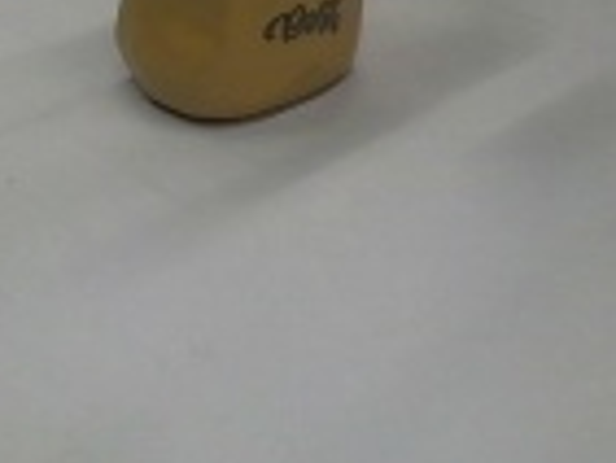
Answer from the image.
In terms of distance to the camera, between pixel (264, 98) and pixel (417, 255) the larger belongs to pixel (264, 98).
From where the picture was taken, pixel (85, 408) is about 211 millimetres away.
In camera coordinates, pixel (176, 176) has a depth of 284 millimetres.
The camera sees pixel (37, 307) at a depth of 236 millimetres.
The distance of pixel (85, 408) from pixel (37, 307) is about 37 millimetres.
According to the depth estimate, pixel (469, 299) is 245 millimetres from the camera.
